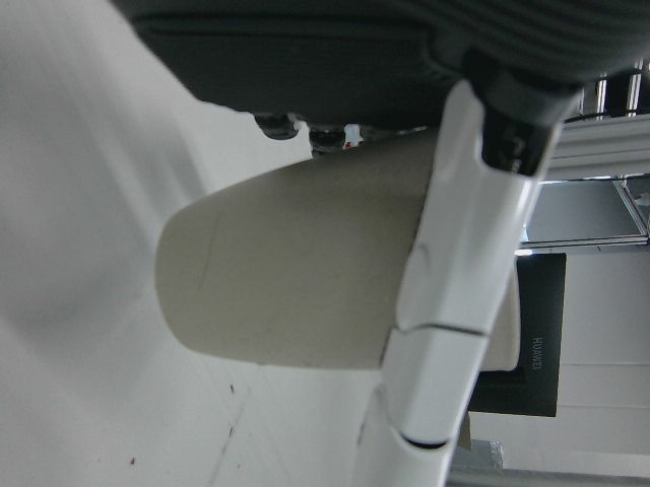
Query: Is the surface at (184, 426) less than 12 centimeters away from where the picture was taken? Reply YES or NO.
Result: NO.
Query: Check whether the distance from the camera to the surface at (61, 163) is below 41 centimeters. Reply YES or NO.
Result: YES.
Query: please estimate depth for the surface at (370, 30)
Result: About 6.9 centimeters.
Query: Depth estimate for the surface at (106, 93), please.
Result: About 23.4 centimeters.
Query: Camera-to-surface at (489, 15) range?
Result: About 5.8 centimeters.
